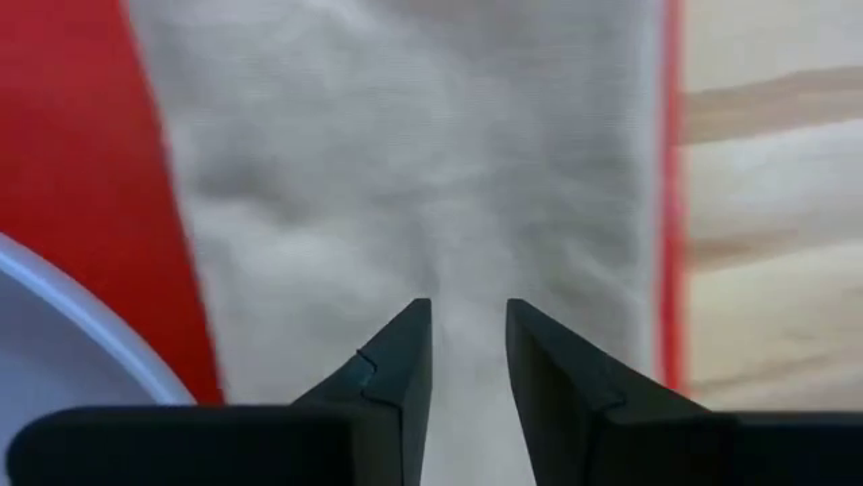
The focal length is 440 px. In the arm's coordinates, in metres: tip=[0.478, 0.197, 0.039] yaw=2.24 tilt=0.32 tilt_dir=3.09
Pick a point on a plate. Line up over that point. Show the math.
Plate: pixel (68, 339)
Going straight down, the gripper lands at: (451, 301)
Gap right in the picture ≈ -0.100 m
Gap up in the picture ≈ -0.004 m
Picture right, in the arm's axes = (cos(yaw), sin(yaw)) = (cos(2.24), sin(2.24)) = (-0.620, 0.784)
Picture up, in the arm's axes = (-sin(yaw), cos(yaw)) = (-0.784, -0.620)
Move = gap right × picture right + gap up × picture up = -0.100 × (-0.620, 0.784) + (-0.004) × (-0.784, -0.620) = (0.065, -0.076) m
Goal = tip + move = (0.478, 0.197) + (0.065, -0.076) = (0.543, 0.121) m
Distance to move = √(0.065² + (-0.076)²) = 0.100 m
Lined up already (within 0.02 m)? 0.100 ≥ 0.02, so no
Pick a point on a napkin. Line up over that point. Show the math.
Napkin: pixel (406, 162)
Going straight down, the gripper lands at: (451, 301)
Gap right in the picture ≈ -0.013 m
Gap up in the picture ≈ 0.041 m
Picture right, in the arm's axes = (cos(yaw), sin(yaw)) = (cos(2.24), sin(2.24)) = (-0.620, 0.784)
Picture up, in the arm's axes = (-sin(yaw), cos(yaw)) = (-0.784, -0.620)
Move = gap right × picture right + gap up × picture up = -0.013 × (-0.620, 0.784) + 0.041 × (-0.784, -0.620) = (-0.024, -0.036) m
Goal = tip + move = (0.478, 0.197) + (-0.024, -0.036) = (0.454, 0.161) m
Distance to move = √((-0.024)² + (-0.036)²) = 0.043 m
Lined up already (within 0.02 m)? 0.043 ≥ 0.02, so no
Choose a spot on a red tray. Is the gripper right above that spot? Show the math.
Red tray: pixel (150, 203)
Going straight down, the gripper lands at: (451, 301)
Gap right in the picture ≈ -0.082 m
Gap up in the picture ≈ 0.030 m
Picture right, in the arm's axes = (cos(yaw), sin(yaw)) = (cos(2.24), sin(2.24)) = (-0.620, 0.784)
Picture up, in the arm's axes = (-sin(yaw), cos(yaw)) = (-0.784, -0.620)
Move = gap right × picture right + gap up × picture up = -0.082 × (-0.620, 0.784) + 0.030 × (-0.784, -0.620) = (0.027, -0.083) m
Goal = tip + move = (0.478, 0.197) + (0.027, -0.083) = (0.505, 0.114) m
Distance to move = √(0.027² + (-0.083)²) = 0.087 m
Lined up (within 0.02 m)? 0.087 ≥ 0.02, so no
